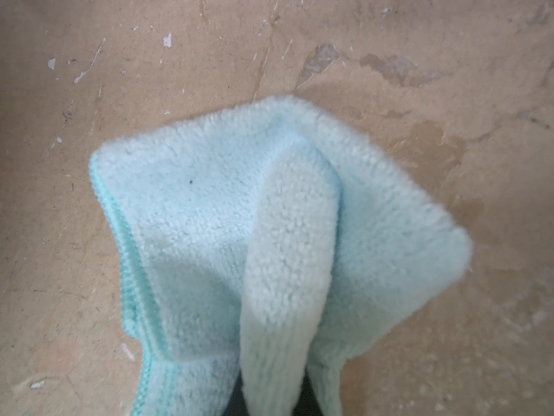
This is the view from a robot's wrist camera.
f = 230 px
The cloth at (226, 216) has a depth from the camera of 9.6cm.
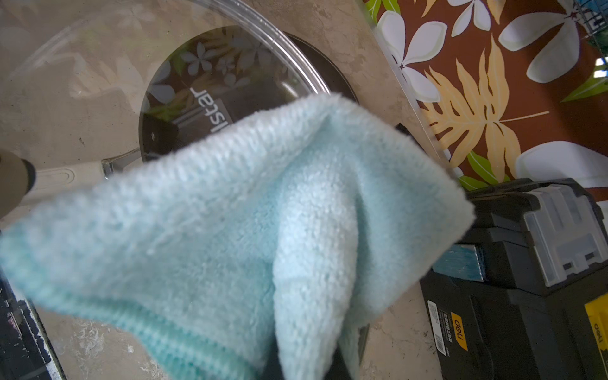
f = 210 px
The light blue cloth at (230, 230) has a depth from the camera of 6.3cm.
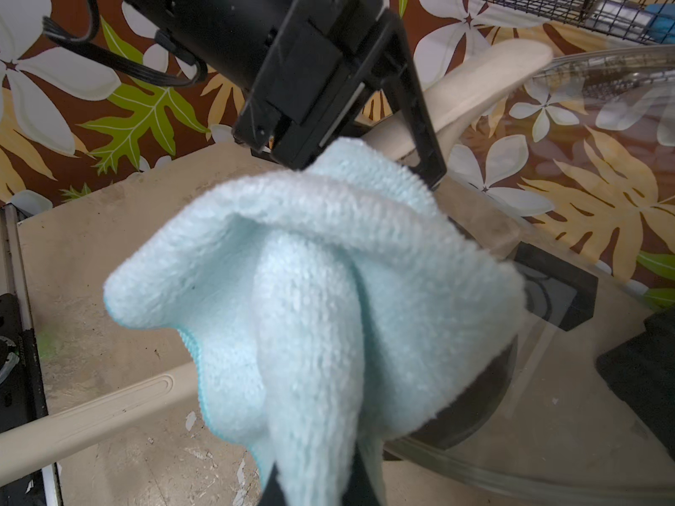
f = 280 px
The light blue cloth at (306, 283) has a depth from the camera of 6.4cm.
